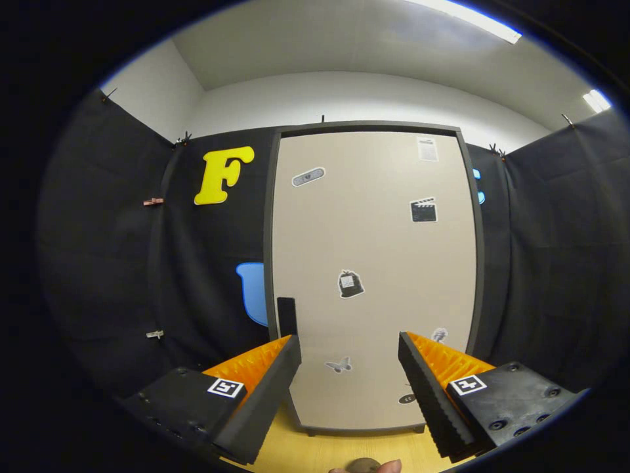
camera-to-dark vertical handle distance - 32.3 cm
shoe cabinet visible - yes
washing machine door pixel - not visible
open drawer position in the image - not in this picture
